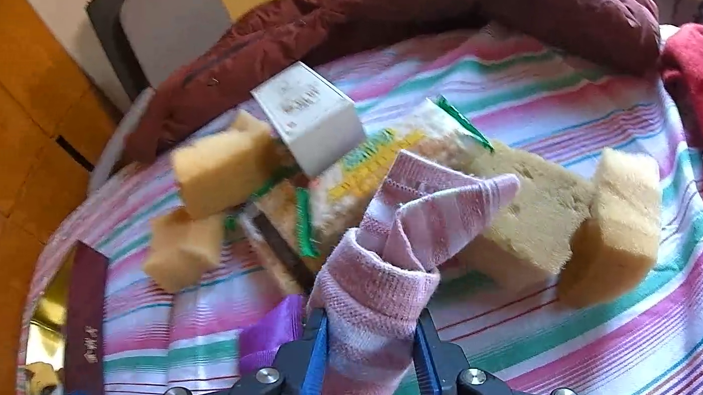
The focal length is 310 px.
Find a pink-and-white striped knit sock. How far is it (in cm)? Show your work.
Pixel: (379, 277)
Edge pixels: (339, 242), (429, 298)
Size in the image = √((429 - 339)² + (298 - 242)²) = 106 px
True size ≈ 3.8 cm
Distance = focal length × true size / size in the image = 310 × 3.8 / 106 = 11.1 cm
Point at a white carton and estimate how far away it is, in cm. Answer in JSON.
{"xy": [312, 115], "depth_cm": 19.0}
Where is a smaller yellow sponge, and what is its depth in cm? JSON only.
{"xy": [184, 247], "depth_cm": 19.2}
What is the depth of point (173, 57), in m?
0.70
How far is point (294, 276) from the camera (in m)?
0.17
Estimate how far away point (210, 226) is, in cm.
20.5
